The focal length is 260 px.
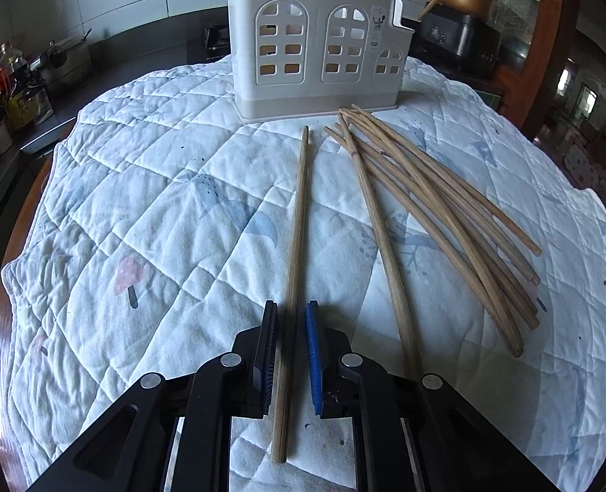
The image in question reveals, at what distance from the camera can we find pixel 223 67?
1.129 feet

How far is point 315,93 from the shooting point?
0.222m

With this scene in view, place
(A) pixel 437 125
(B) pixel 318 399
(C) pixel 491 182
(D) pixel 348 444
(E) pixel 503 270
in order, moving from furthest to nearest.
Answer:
(A) pixel 437 125
(C) pixel 491 182
(E) pixel 503 270
(D) pixel 348 444
(B) pixel 318 399

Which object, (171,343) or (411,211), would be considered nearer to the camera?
(171,343)

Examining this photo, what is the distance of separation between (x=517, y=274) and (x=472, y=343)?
75 millimetres

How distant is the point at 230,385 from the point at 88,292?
12.3 centimetres

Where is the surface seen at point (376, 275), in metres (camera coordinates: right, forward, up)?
(0.040, 0.140, -0.016)

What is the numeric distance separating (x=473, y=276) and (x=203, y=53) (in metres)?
0.704

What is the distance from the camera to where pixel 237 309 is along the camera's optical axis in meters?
0.125

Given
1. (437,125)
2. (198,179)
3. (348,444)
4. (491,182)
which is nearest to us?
(348,444)

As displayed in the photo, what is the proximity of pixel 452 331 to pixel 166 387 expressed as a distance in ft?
0.444

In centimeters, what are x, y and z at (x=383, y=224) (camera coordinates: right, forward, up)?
(4.8, 15.3, 1.3)

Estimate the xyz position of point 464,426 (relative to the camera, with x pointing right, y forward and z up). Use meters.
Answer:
(0.041, 0.045, -0.046)

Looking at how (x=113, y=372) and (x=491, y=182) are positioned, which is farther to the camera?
(x=491, y=182)

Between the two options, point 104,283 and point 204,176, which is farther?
point 204,176

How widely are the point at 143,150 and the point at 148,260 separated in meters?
0.132

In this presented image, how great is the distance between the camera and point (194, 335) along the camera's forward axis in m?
0.115

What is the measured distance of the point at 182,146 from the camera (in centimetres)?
20.4

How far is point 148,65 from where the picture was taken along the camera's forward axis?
0.485m

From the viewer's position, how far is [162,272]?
13.3 cm

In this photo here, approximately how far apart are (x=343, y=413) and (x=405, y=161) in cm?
18.2

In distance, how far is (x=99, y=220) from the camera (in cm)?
15.3

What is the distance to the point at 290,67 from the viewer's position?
19.3cm
